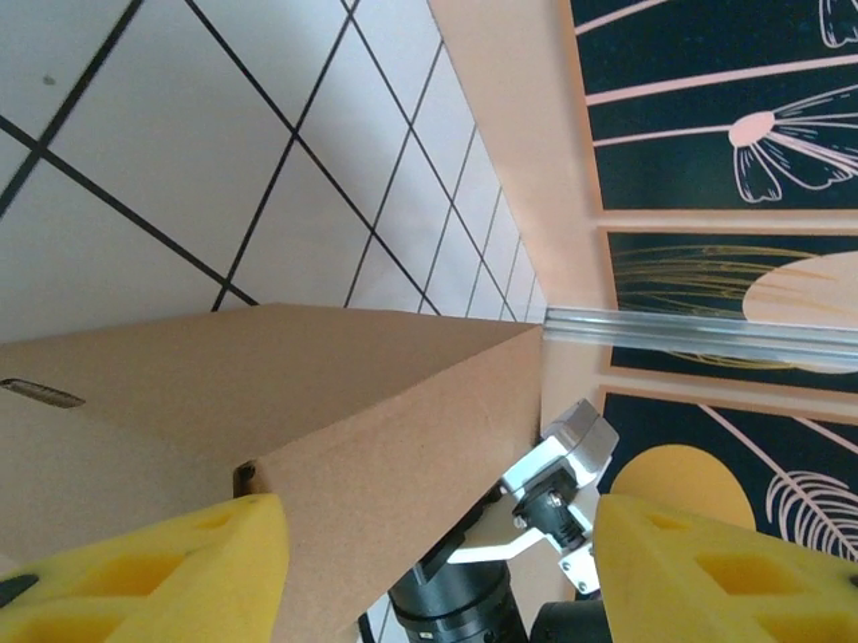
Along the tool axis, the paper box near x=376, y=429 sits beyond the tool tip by 1.3in.
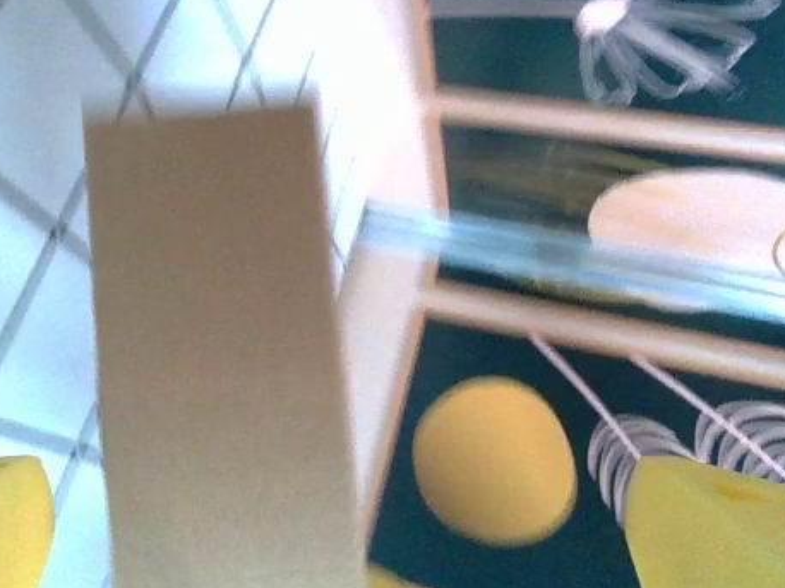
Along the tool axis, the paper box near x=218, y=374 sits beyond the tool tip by 1.9in.
